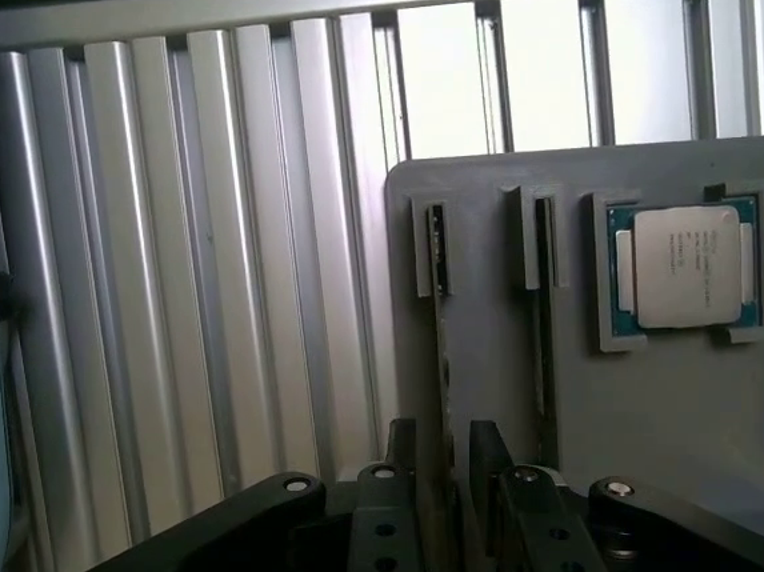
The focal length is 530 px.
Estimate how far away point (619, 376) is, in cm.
20.0
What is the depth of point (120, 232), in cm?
20.8
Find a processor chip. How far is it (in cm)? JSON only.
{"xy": [688, 284], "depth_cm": 18.3}
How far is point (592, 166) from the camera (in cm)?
19.6
